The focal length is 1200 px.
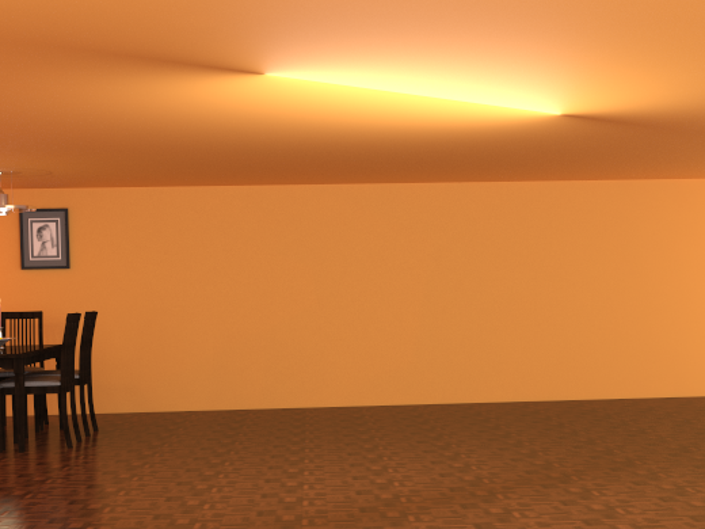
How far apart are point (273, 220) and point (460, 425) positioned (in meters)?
2.40

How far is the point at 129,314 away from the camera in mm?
9221

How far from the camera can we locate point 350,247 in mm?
9296

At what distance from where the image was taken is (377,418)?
8367 mm

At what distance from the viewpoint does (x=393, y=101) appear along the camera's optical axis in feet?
17.1

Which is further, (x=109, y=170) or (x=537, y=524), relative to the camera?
(x=109, y=170)

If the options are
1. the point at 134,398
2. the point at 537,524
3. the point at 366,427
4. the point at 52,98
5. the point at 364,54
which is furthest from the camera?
the point at 134,398

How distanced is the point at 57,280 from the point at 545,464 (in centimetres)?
461

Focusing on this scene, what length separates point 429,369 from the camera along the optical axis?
30.5 feet

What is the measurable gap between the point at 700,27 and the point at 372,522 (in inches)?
86.2

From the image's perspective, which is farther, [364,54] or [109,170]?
[109,170]

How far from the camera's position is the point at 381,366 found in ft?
30.5

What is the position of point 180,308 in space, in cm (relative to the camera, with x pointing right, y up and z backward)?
(-131, -34, -924)

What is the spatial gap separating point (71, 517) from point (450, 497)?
1597mm

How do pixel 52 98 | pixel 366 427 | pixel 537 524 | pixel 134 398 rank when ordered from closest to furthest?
pixel 537 524, pixel 52 98, pixel 366 427, pixel 134 398

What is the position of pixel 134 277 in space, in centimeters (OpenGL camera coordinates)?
(-165, -10, -923)

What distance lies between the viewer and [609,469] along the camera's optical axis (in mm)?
5789

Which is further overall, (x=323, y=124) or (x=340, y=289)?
(x=340, y=289)

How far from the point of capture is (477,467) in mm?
5990

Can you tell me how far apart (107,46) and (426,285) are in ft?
18.3

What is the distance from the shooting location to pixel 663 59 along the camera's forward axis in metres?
4.33

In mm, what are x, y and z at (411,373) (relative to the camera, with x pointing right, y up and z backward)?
(459, -848, -9286)

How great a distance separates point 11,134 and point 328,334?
12.1 ft
